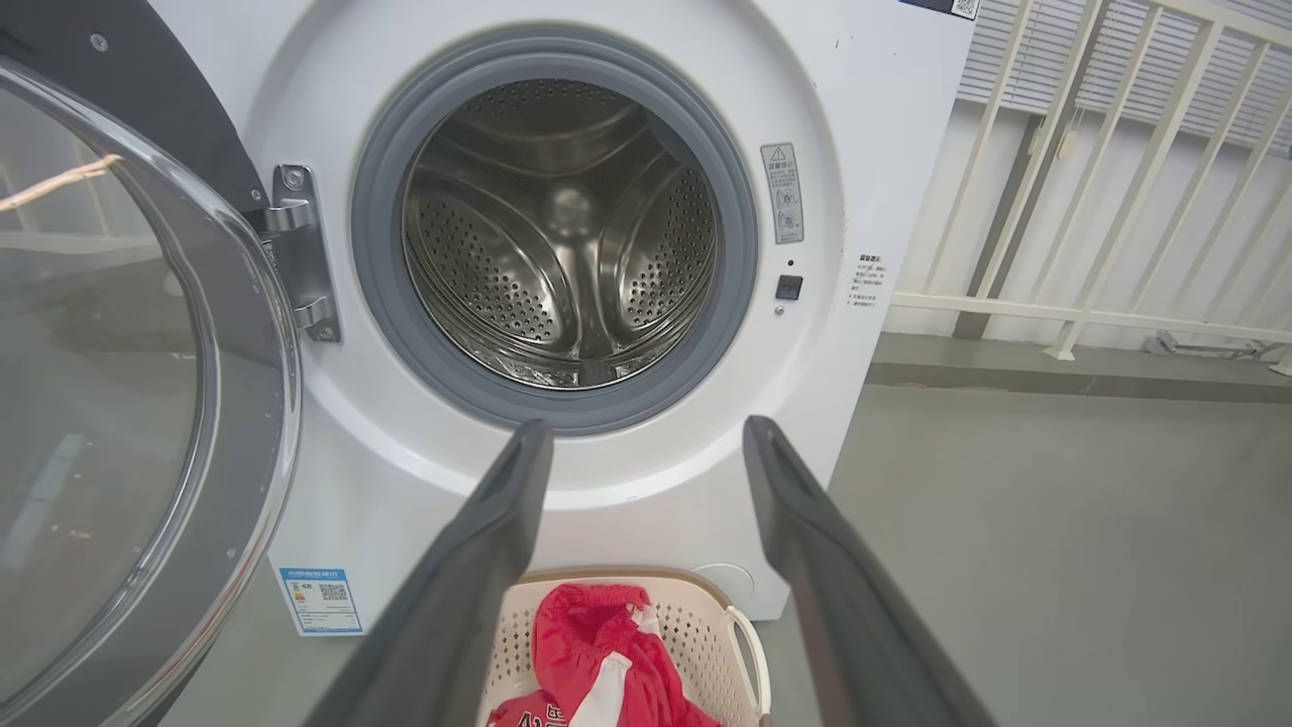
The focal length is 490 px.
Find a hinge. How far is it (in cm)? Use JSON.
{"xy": [289, 228], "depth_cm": 36.4}
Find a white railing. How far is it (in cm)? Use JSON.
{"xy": [1159, 264], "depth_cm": 151.3}
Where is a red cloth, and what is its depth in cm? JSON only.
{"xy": [589, 634], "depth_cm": 55.4}
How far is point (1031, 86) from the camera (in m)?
1.312
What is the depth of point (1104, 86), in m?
1.276
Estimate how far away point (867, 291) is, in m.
0.464
